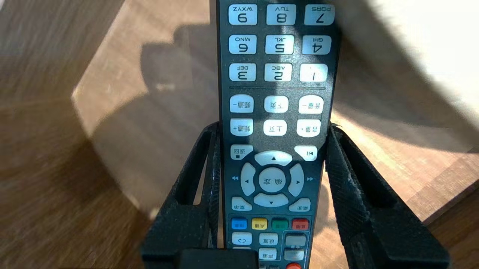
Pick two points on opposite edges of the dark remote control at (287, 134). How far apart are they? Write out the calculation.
Actual size ≈ 4.5 cm
Endpoints: (221, 134), (326, 134)
Apparent size = 326 - 221 = 105 px
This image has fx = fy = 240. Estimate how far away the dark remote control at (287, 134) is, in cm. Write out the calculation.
Depth = focal length * actual size / apparent size = 240 * 4.5 / 105 = 10.3 cm
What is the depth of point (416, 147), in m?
0.142
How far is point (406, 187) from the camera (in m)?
0.150
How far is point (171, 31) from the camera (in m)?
0.137
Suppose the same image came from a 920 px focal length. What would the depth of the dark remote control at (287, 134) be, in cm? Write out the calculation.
Depth = focal length * actual size / apparent size = 920 * 4.5 / 105 = 39.4 cm
